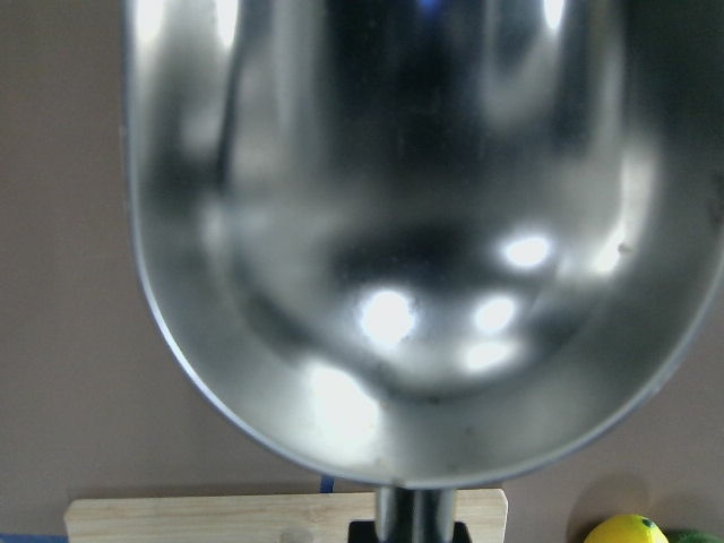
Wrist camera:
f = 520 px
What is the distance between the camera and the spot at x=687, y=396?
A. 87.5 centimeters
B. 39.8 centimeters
B. 39.8 centimeters

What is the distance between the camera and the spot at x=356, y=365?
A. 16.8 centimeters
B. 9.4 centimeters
B. 9.4 centimeters

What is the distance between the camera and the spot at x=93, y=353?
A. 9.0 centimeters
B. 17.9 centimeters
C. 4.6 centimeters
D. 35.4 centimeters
D. 35.4 centimeters

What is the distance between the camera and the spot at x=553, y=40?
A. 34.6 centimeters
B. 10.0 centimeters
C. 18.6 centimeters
B. 10.0 centimeters

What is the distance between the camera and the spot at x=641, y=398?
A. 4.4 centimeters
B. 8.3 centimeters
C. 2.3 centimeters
B. 8.3 centimeters

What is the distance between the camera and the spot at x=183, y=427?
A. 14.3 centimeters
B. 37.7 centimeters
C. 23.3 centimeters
B. 37.7 centimeters

